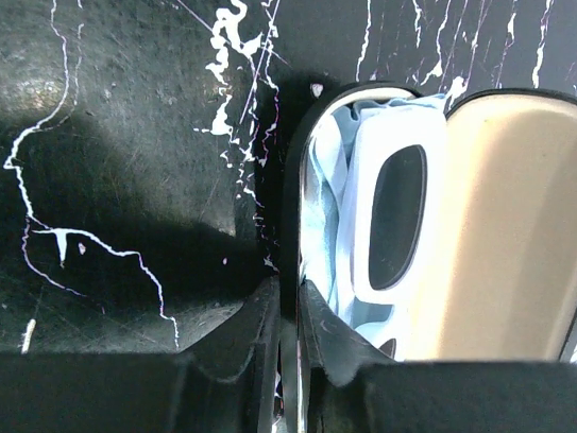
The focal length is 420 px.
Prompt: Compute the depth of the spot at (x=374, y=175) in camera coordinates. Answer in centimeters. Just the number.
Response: 12.0

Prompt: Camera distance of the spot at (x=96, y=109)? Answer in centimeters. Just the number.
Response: 9.9

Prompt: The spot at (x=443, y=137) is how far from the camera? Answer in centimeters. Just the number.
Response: 13.3

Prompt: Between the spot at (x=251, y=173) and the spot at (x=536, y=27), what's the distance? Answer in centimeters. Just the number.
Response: 18.1

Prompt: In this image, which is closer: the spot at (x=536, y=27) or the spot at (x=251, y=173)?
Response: spot at (x=251, y=173)

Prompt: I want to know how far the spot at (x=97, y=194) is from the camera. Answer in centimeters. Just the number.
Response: 10.4

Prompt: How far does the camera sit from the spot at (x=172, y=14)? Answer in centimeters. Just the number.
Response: 10.3

